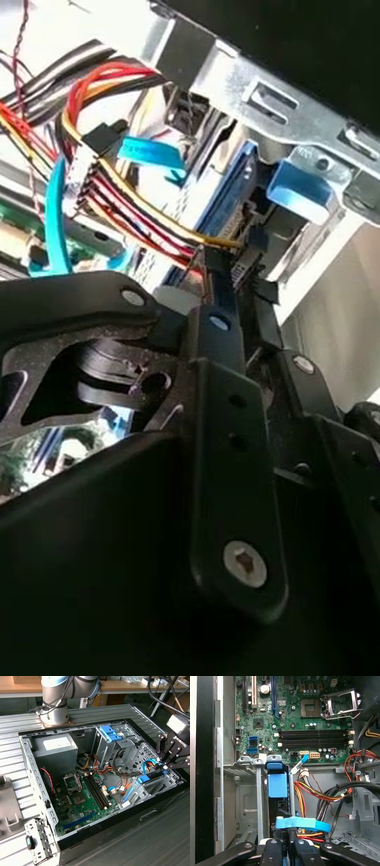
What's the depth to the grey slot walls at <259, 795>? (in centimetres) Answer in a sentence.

From where the picture was taken, the grey slot walls at <259, 795> are about 17.8 centimetres away.

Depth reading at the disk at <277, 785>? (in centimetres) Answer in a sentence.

From the lens, the disk at <277, 785> is about 17.8 centimetres away.

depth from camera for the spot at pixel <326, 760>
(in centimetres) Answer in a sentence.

The image puts the spot at pixel <326, 760> at a depth of 33.1 centimetres.

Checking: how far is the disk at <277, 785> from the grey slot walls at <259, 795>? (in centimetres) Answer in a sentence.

The real-world distance between the disk at <277, 785> and the grey slot walls at <259, 795> is approximately 2.3 centimetres.

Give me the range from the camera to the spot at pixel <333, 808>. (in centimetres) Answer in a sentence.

Relative to the camera, the spot at pixel <333, 808> sits at a depth of 33.3 centimetres.

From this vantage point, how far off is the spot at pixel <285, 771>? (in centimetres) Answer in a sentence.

The z-distance from the camera to the spot at pixel <285, 771> is 18.5 centimetres.

